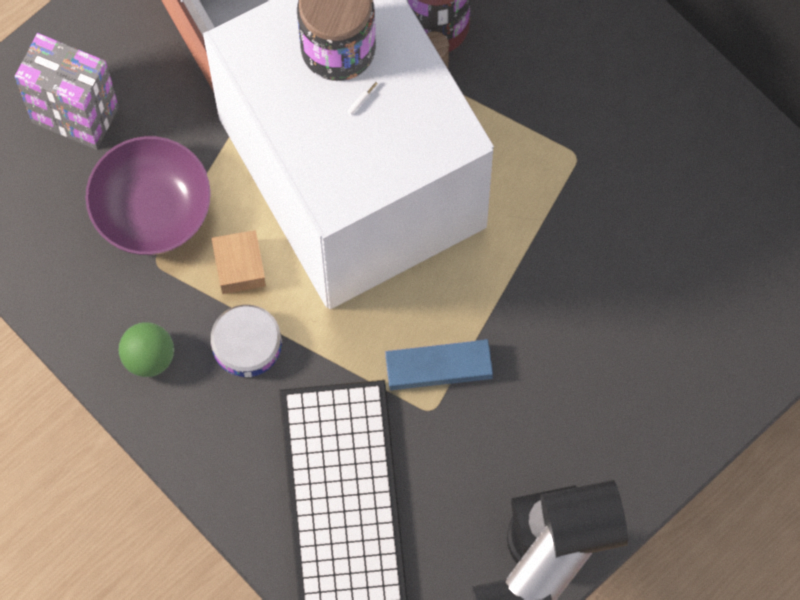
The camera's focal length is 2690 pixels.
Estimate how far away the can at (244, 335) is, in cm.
333.4
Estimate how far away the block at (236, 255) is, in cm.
331.4
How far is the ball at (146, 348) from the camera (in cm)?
323.8
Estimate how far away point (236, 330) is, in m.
3.276
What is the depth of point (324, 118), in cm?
310.3
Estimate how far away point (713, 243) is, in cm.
334.5
